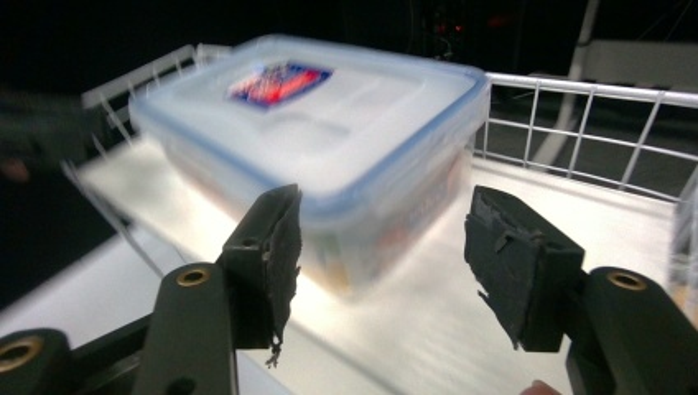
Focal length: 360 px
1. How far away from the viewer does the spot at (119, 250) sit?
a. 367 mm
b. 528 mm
b.
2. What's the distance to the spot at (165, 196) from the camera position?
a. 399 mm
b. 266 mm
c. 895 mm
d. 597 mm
b.
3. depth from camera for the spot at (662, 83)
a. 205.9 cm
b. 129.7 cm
b.
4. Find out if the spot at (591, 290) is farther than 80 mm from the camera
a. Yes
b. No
b.
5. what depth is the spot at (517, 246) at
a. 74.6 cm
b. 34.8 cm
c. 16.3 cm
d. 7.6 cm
d.
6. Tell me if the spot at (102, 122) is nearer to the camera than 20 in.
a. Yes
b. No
a.
